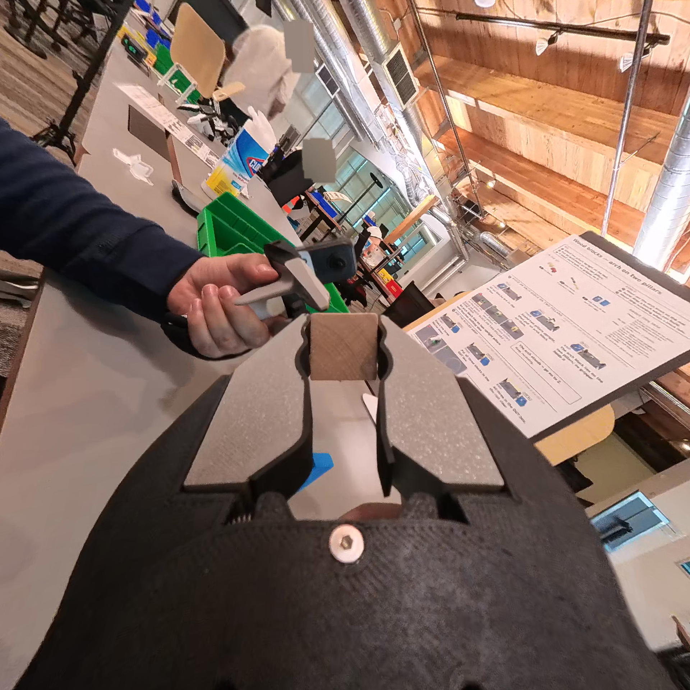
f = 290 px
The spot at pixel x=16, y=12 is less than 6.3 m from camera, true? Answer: yes
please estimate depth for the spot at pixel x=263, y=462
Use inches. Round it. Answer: 3 in
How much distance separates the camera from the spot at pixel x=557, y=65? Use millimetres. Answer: 2965 mm
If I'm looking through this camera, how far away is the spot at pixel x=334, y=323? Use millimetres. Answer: 124 mm
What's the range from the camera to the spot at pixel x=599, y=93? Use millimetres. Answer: 2838 mm
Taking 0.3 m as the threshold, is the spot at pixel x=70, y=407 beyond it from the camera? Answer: no
